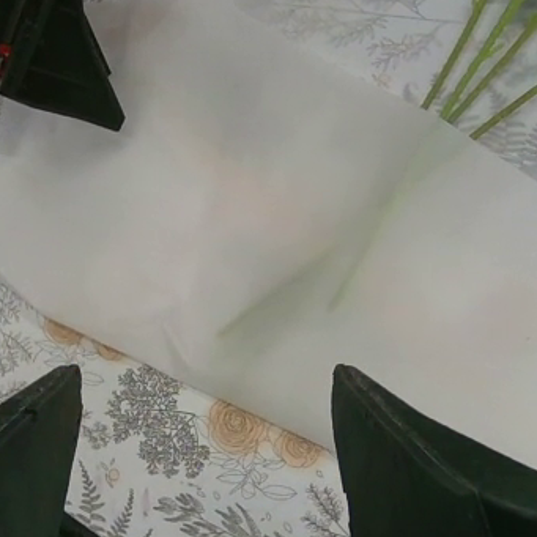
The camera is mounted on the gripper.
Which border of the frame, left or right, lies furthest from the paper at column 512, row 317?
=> Left.
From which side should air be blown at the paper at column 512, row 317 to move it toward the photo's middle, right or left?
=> Right.
